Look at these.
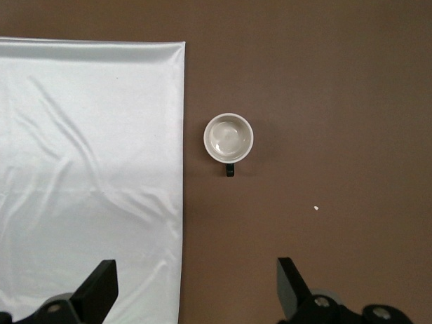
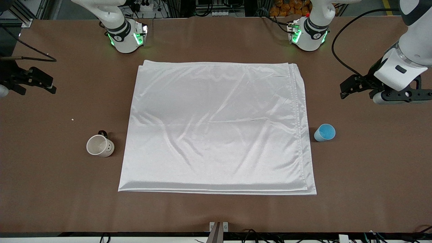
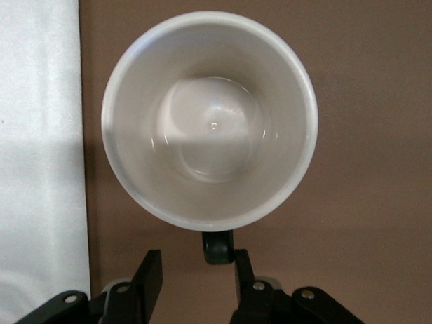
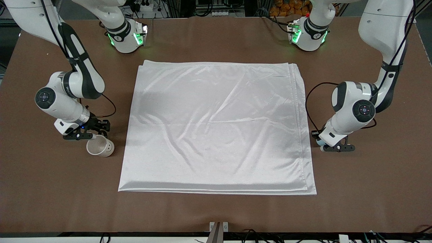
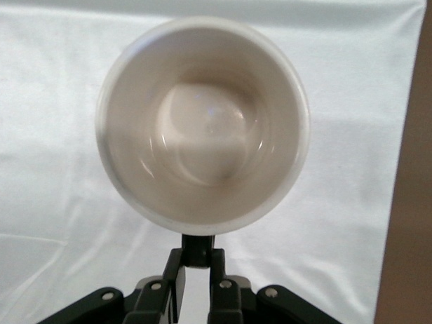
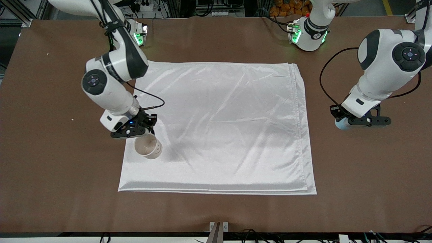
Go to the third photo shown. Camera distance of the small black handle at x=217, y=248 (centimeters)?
15.4

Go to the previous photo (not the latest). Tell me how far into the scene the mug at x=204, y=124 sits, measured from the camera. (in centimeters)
19.9

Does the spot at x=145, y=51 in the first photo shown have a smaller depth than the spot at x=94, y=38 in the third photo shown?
Nope.

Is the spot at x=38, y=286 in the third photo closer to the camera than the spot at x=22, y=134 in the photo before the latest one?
Yep.

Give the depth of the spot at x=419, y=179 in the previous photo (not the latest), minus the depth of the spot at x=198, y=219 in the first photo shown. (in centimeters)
-29.7

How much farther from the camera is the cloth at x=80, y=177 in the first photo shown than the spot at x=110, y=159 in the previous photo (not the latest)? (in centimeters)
49.1

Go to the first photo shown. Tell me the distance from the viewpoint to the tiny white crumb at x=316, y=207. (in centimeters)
61.1

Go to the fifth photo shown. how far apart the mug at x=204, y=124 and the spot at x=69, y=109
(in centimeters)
25.0

